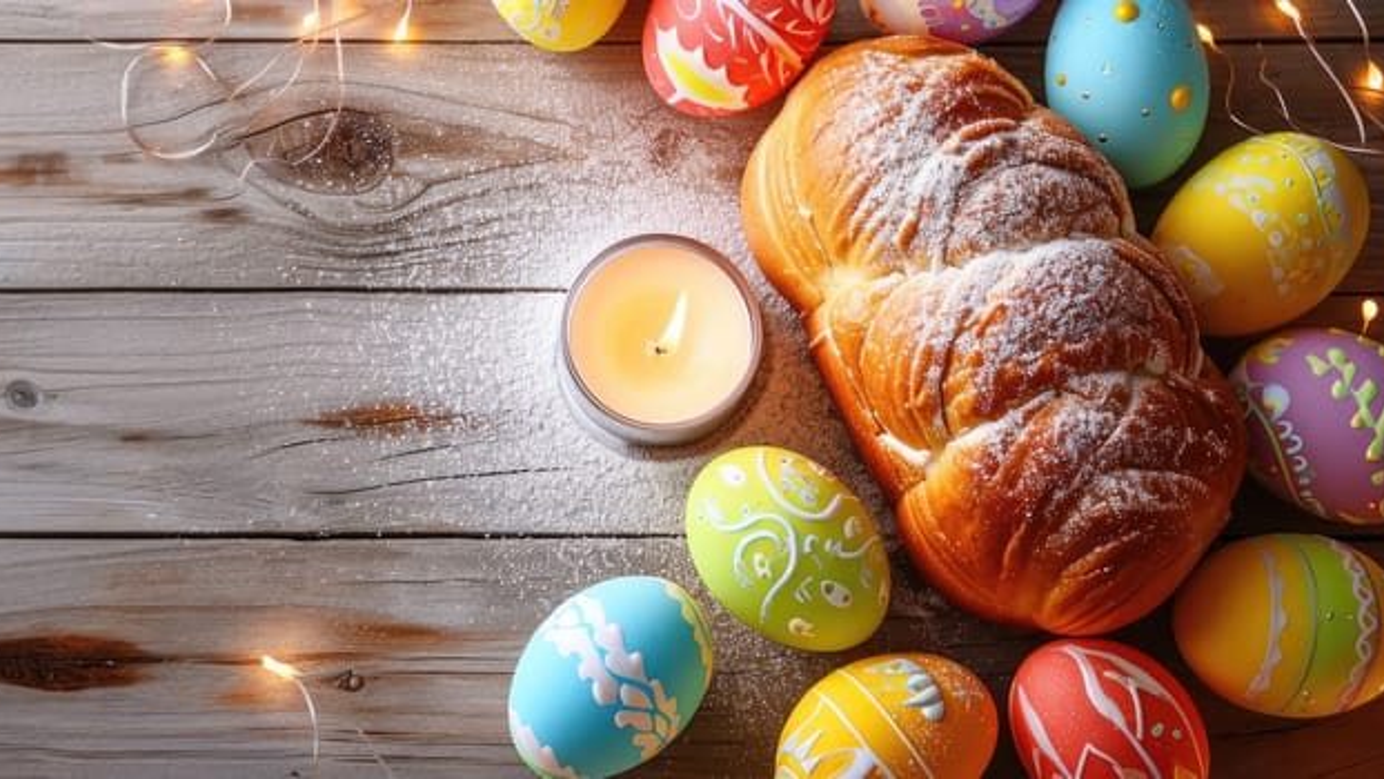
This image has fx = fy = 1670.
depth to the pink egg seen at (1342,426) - 410 mm
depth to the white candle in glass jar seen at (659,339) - 436 mm
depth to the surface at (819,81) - 426 mm
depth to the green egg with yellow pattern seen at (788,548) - 388 mm
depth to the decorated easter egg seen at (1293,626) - 396 mm
